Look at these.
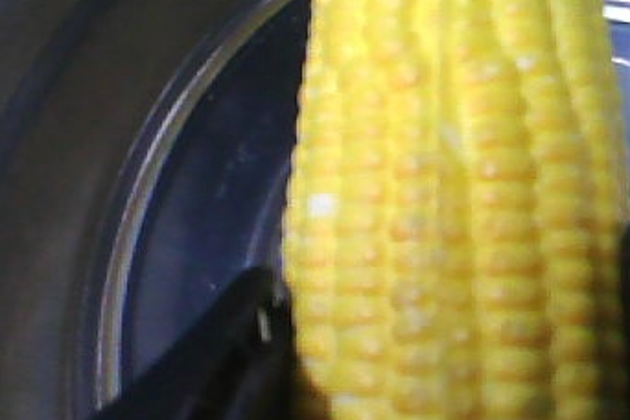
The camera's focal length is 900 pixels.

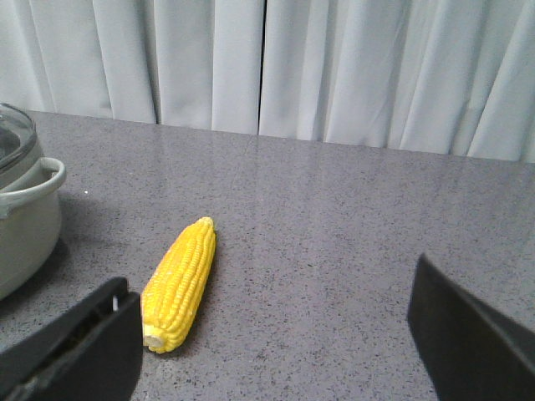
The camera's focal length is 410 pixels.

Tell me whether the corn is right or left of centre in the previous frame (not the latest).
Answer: right
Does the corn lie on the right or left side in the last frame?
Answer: left
